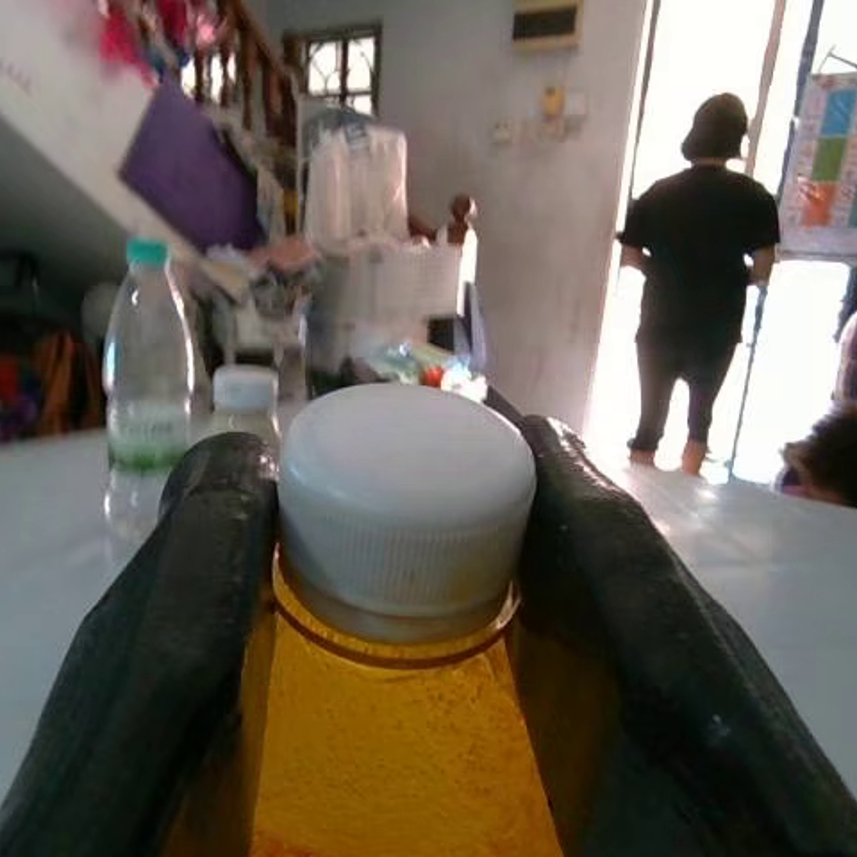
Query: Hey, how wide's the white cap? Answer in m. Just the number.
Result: 0.026
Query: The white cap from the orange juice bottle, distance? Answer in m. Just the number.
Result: 0.032
